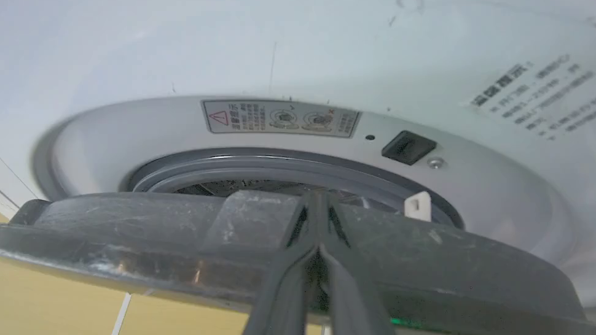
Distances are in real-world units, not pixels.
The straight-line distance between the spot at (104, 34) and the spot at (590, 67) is 16.2 cm.
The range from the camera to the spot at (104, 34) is 10.8 cm.
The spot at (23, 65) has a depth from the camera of 12.9 cm.
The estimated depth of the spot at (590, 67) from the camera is 9.2 cm.
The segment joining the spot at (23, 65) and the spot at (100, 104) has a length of 3.1 cm.
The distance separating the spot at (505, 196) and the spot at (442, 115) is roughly 11.7 cm.
